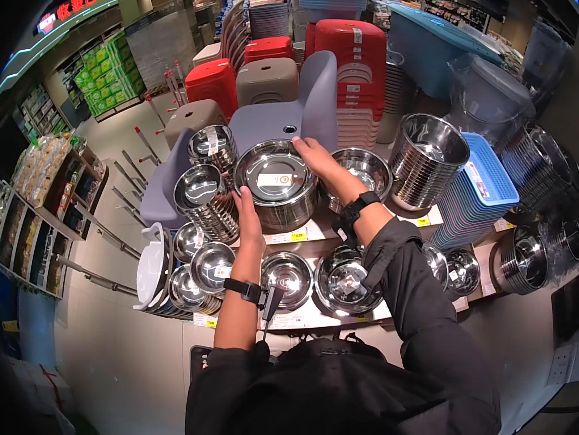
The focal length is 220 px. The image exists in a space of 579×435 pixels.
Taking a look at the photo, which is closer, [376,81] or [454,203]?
[454,203]

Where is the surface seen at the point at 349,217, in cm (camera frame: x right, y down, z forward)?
(10.3, 0.0, 37.2)

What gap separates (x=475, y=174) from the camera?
1.628 feet

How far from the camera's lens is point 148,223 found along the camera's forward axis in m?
0.828

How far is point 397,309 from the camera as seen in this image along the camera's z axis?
0.844 feet

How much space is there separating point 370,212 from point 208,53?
1.480 metres

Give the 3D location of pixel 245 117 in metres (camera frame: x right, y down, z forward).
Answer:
(-0.167, -0.364, 0.744)

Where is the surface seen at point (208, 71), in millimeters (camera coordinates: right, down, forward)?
(-489, -827, 1015)

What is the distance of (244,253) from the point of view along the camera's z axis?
0.408m

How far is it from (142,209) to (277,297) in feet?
2.597

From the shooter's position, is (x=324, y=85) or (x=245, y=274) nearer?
(x=245, y=274)

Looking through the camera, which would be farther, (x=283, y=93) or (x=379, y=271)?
(x=283, y=93)

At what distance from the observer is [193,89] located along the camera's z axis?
39.87 inches

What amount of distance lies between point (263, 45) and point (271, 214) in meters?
1.048

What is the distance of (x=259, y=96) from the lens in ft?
2.749

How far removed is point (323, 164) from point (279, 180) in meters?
0.134

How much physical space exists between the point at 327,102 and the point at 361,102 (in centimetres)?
46.2

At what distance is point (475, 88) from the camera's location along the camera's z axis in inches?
18.01

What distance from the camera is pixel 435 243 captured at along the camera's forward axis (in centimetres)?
61.8

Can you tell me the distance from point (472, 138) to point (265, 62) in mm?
912

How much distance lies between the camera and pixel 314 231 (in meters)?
0.572

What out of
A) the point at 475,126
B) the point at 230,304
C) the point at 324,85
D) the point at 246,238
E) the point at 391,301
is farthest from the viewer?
the point at 475,126

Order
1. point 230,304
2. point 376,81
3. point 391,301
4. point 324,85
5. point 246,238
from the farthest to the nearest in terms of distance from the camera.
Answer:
point 376,81
point 324,85
point 246,238
point 230,304
point 391,301
